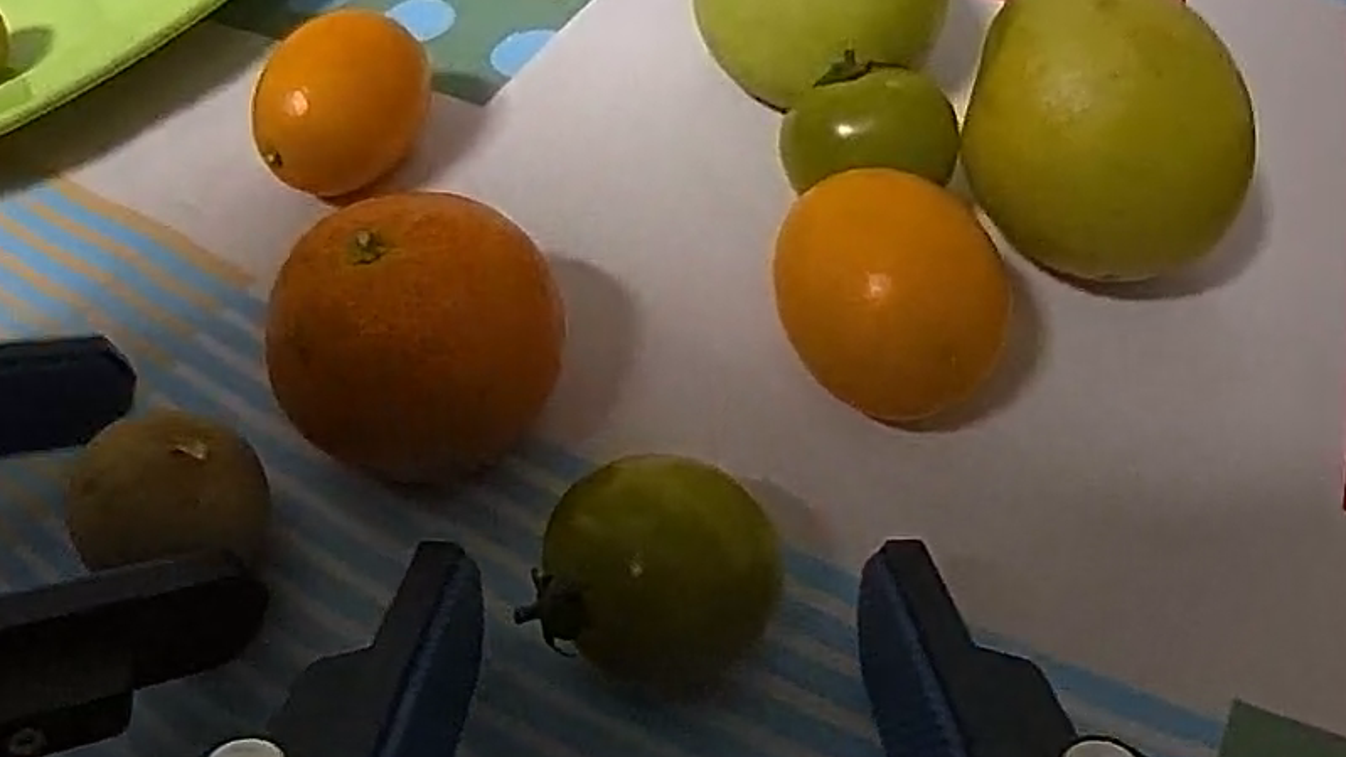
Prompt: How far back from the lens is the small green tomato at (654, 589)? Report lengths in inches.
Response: About 4.4in.

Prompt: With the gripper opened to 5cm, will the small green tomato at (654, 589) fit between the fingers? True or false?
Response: true

